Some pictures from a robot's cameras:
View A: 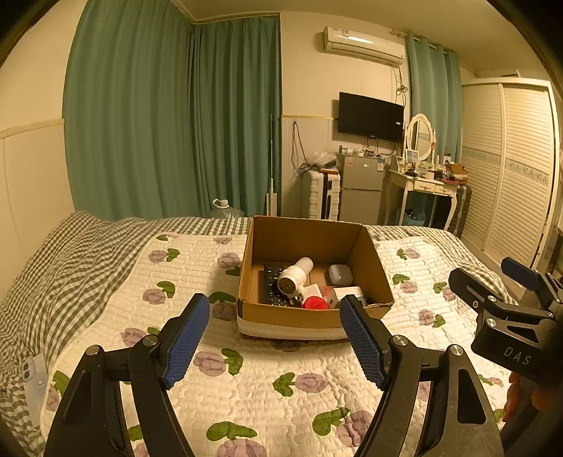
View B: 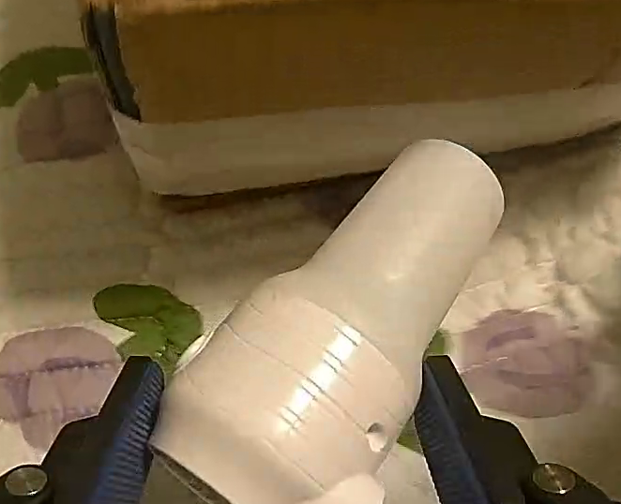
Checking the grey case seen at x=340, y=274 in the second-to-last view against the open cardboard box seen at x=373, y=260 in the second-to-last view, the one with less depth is the open cardboard box.
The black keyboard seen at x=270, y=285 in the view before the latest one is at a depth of 38.2 centimetres.
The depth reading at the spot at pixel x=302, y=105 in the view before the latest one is 185.6 centimetres.
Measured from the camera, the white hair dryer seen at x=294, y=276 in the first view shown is 35.6 centimetres away.
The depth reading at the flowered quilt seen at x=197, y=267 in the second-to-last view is 42.8 centimetres.
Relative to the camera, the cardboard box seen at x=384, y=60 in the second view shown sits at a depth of 13.0 centimetres.
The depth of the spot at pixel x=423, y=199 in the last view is 12.9 centimetres.
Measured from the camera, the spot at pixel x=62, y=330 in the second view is 16.9 centimetres away.
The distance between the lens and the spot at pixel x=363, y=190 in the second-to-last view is 180.1 centimetres.
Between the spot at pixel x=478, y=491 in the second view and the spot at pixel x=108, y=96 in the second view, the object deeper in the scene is the spot at pixel x=108, y=96 in the second view.
